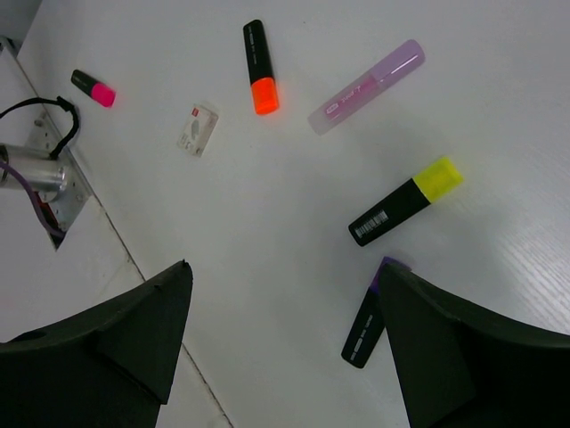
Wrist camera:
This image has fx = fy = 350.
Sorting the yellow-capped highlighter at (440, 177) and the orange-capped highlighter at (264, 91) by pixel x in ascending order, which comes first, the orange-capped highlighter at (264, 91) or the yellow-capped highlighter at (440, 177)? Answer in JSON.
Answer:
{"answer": "the orange-capped highlighter"}
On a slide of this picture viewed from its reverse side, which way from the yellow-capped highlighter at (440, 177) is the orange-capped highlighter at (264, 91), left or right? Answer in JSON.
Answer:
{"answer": "right"}
